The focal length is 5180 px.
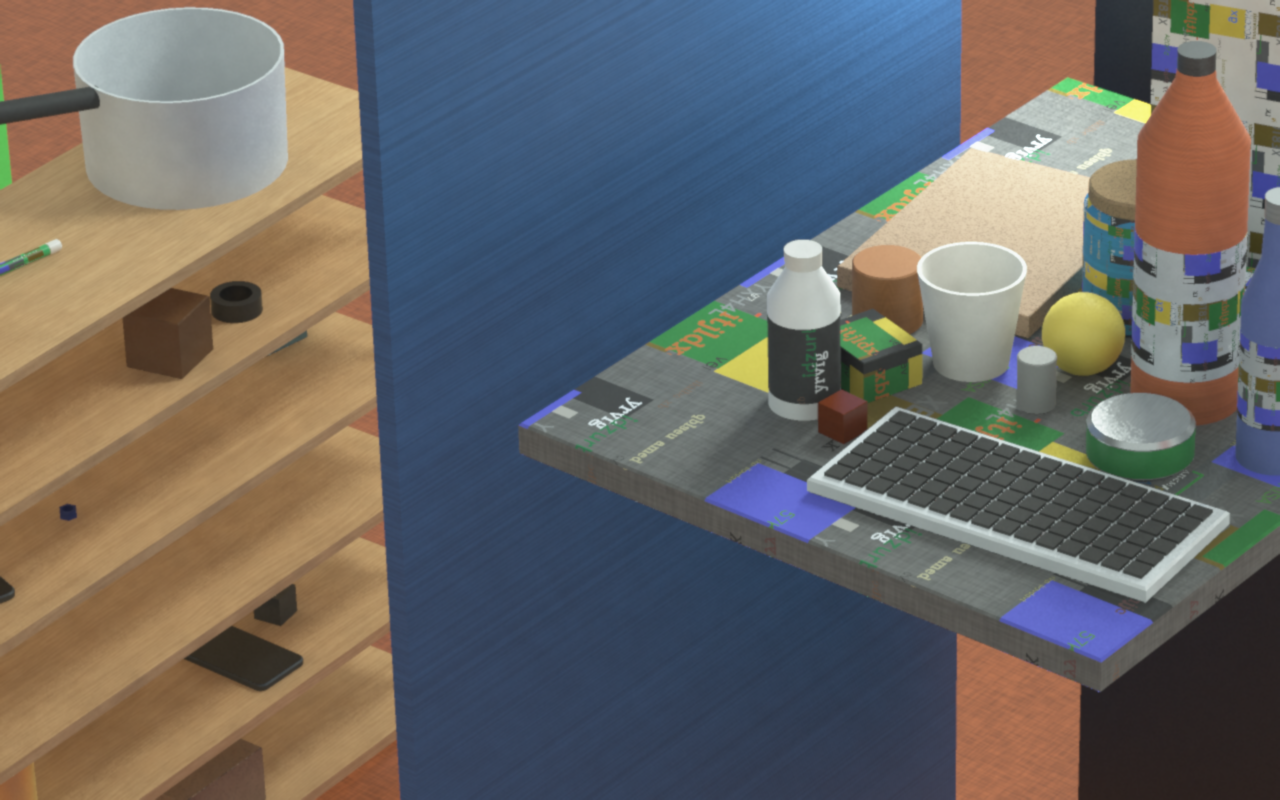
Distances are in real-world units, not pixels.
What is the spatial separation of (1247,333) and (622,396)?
0.516 m

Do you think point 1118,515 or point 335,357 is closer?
point 1118,515

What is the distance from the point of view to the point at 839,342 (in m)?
4.112

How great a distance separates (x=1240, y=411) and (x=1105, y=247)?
8.85 inches

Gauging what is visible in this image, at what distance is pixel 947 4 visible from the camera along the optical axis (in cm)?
467.0

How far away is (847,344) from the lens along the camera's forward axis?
13.613 ft

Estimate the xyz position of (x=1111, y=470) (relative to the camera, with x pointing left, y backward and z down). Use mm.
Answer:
(-367, -4031, 55)

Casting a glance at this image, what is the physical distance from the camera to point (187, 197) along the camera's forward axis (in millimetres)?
4883

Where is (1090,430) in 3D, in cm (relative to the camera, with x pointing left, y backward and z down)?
(-35.1, -403.9, 2.4)

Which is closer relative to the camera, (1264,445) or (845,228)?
(1264,445)

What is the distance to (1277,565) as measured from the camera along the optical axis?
4.789 metres

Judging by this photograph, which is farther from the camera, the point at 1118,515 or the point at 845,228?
the point at 845,228

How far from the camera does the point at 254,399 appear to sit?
5.104m

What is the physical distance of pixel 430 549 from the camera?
430.8 centimetres

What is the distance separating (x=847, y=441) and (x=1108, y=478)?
0.219 meters

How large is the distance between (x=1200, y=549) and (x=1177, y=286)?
0.226 meters

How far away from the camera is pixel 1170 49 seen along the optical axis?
4246 mm
